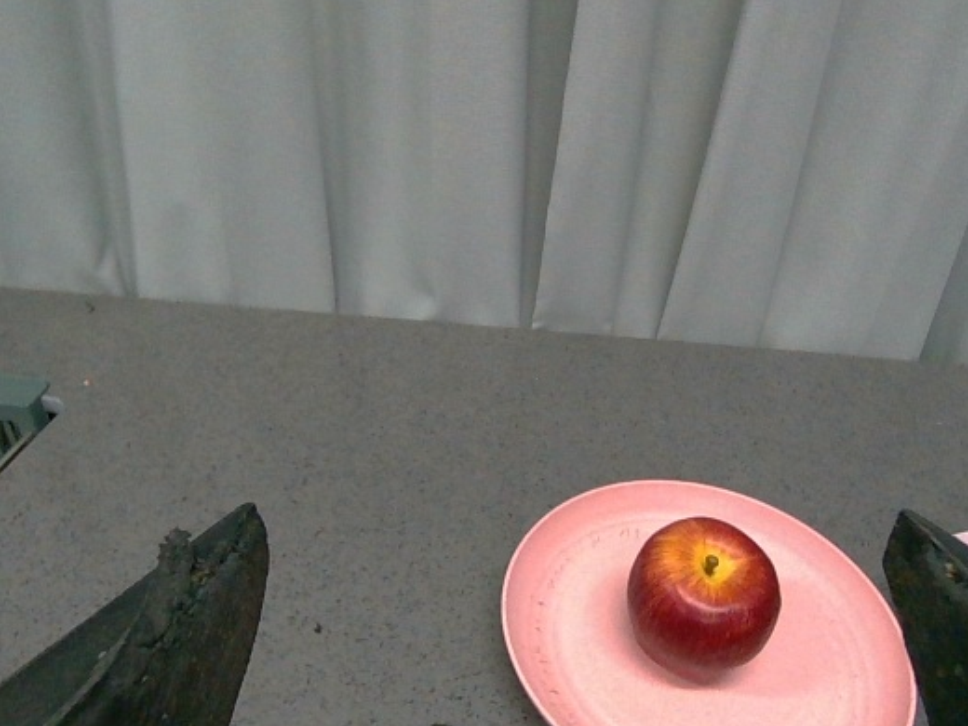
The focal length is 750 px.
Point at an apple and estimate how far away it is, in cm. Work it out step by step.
Location: (702, 585)
Edges: (633, 564), (771, 633)
Size in pixels = √((771 − 633)² + (633 − 564)²) = 154 px
True size ≈ 7.6 cm
Depth = focal length × true size / size in pixels = 750 × 7.6 / 154 = 37.0 cm
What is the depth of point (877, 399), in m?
0.68
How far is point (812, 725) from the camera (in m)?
0.39
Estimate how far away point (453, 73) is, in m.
0.62
